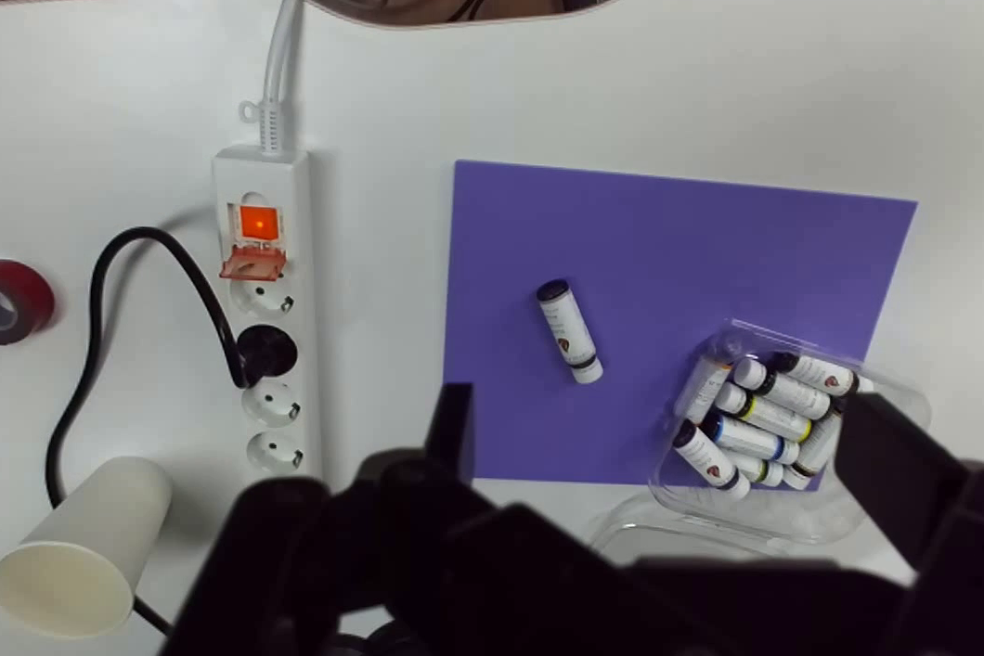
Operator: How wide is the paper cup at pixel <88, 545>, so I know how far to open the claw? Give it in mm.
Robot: about 85 mm
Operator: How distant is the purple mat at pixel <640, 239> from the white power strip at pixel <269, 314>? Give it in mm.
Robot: about 259 mm
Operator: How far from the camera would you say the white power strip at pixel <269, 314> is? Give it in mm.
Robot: about 453 mm
